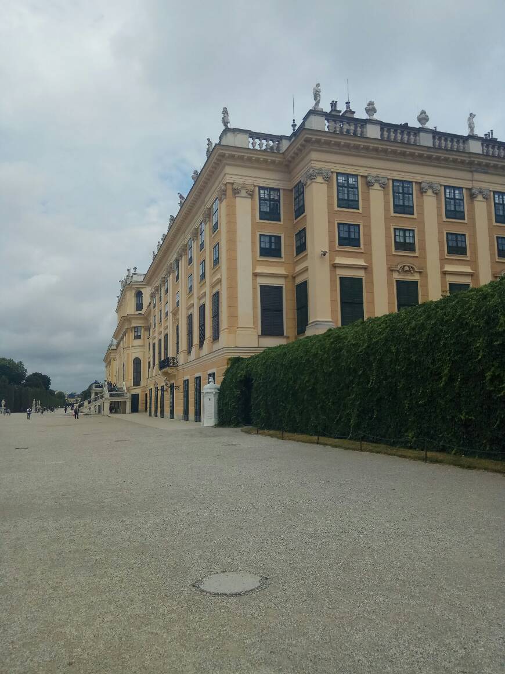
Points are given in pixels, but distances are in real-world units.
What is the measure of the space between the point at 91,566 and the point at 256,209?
29009 mm

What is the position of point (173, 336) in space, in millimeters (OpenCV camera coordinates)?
(-6998, -77, 48531)

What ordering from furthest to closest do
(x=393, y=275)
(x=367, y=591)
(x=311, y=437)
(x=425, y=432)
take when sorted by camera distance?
(x=393, y=275)
(x=311, y=437)
(x=425, y=432)
(x=367, y=591)

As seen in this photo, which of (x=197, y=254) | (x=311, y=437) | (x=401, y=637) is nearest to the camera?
(x=401, y=637)

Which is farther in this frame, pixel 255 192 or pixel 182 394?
pixel 182 394

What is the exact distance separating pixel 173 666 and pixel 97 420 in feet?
162

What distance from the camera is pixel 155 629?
3.86 m

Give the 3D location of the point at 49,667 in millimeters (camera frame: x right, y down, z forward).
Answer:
(-1255, 2039, 3389)

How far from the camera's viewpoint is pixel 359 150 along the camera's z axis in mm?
31719

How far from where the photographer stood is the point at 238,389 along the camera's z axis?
26.6 m

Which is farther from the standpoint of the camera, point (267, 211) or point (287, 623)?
point (267, 211)

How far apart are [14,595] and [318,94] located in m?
32.5

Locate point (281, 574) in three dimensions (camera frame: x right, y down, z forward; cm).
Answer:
(26, 214, 495)

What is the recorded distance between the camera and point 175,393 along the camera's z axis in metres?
44.9

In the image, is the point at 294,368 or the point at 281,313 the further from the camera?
the point at 281,313

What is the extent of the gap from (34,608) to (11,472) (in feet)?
30.6

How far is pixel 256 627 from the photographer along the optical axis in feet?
12.6

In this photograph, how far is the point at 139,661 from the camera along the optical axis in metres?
3.44

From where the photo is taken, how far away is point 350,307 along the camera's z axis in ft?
101

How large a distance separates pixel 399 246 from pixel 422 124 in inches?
315

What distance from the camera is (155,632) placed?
3.82 metres

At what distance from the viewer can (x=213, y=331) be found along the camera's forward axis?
34.5m

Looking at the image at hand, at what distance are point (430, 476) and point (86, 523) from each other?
6290mm
